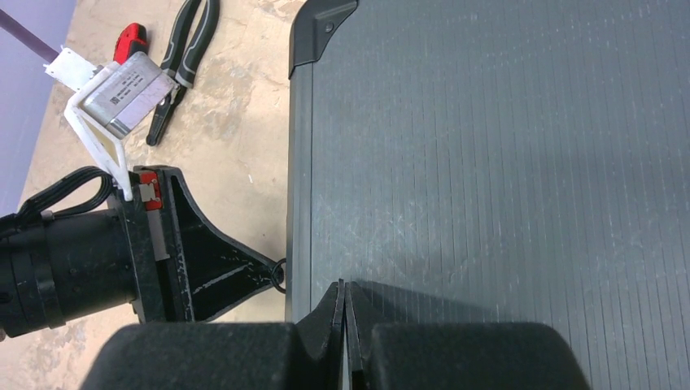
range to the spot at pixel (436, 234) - 142mm.
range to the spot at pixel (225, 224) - 328mm.
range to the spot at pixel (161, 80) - 187mm.
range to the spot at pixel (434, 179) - 145mm.
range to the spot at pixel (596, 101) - 122mm.
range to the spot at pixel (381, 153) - 156mm.
